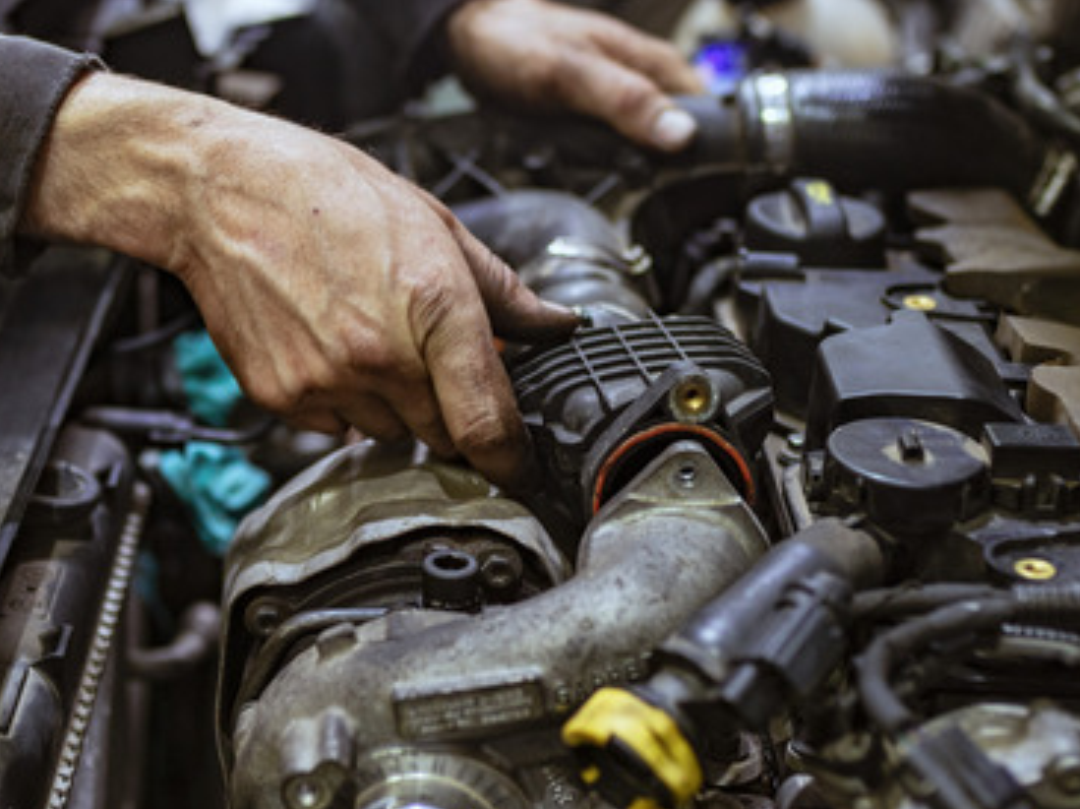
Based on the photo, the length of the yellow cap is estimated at four centimetres.
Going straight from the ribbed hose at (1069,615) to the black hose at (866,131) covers thirty-nine centimetres.
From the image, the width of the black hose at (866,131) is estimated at six centimetres.
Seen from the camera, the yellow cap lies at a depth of sixty centimetres.
